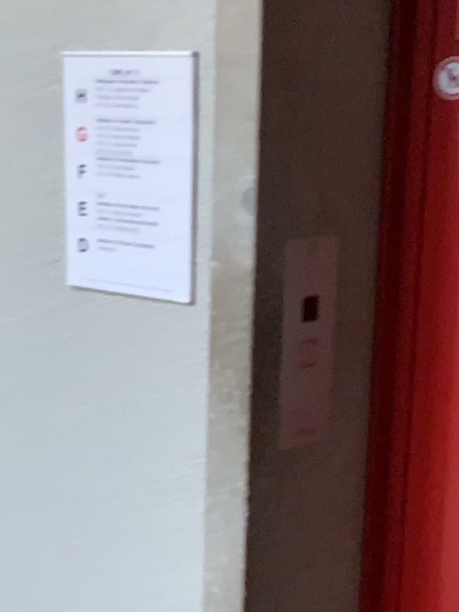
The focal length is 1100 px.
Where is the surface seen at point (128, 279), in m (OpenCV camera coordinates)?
(-0.13, -0.03, 1.41)

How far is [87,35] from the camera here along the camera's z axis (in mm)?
1416

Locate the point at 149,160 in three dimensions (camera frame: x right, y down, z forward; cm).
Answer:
(-10, -18, 137)

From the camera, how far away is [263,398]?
51.5 inches

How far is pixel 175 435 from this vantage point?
1410 mm

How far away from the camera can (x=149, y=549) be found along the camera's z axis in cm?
146

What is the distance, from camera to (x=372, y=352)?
1.45 meters

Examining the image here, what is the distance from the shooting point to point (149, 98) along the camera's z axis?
1.36 m

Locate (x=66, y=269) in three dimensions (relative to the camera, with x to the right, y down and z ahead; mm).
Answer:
(-218, -49, 1485)

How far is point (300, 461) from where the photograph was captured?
1359mm

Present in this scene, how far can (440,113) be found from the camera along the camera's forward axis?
4.53 ft

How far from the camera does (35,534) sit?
160 centimetres
